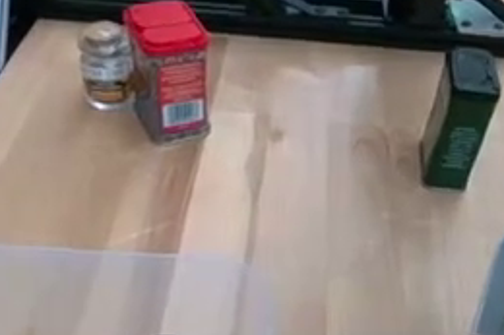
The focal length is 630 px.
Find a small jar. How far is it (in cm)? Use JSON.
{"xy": [105, 47], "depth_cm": 46.3}
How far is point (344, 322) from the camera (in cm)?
36.5
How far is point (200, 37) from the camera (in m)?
0.424
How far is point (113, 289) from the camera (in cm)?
37.4
